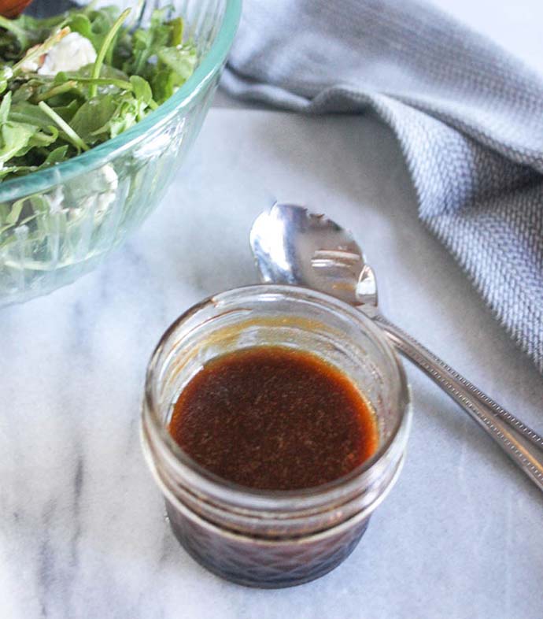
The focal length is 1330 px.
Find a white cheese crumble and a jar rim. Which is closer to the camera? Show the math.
White cheese crumble: pixel (68, 55), depth ≈ 47.3 cm
Jar rim: pixel (255, 494), depth ≈ 34.2 cm
Depths: 34.2 < 47.3
Answer: jar rim
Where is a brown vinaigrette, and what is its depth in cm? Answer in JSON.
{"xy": [274, 419], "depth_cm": 38.6}
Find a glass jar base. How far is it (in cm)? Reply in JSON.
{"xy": [264, 554], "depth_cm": 36.4}
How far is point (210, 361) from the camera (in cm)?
40.5
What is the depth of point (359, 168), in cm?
52.8
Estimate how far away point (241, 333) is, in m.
0.416
